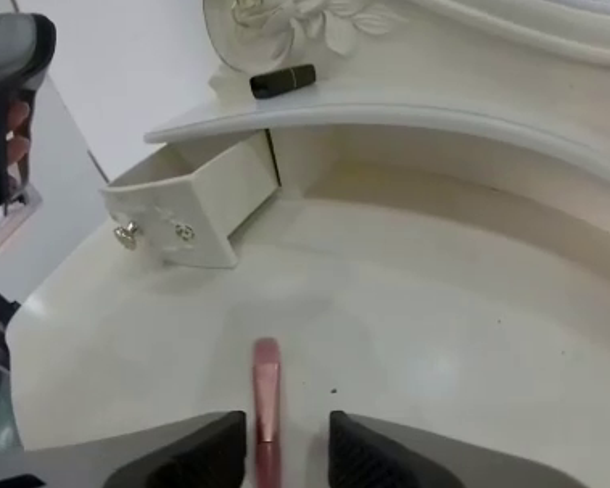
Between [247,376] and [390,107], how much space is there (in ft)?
0.57

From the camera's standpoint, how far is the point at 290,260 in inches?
7.25

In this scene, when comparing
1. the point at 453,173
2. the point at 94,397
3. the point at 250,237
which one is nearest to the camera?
the point at 94,397

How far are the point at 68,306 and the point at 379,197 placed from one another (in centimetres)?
34.4

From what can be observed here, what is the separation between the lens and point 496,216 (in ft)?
0.63

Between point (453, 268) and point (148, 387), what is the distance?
21.9cm

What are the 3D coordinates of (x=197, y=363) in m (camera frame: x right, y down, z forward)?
(-0.067, 0.072, 0.129)

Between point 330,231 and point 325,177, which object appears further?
point 325,177

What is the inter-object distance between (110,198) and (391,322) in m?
0.24

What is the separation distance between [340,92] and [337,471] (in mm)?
240

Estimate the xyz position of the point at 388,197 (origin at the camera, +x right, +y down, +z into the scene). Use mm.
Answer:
(79, -45, 229)

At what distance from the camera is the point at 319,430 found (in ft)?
0.31

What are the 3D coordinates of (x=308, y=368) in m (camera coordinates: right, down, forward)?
(0.003, 0.066, 0.120)

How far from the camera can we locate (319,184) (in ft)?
0.86

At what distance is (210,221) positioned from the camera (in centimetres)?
15.9

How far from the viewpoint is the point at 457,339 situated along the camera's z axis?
119 mm

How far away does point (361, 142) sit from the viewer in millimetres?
280

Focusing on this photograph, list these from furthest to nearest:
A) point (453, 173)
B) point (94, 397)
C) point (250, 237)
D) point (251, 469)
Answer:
point (453, 173) → point (250, 237) → point (94, 397) → point (251, 469)

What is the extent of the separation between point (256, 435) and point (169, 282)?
146 millimetres

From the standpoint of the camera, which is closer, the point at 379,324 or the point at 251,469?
the point at 251,469

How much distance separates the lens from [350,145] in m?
0.29

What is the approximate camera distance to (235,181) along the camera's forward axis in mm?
188
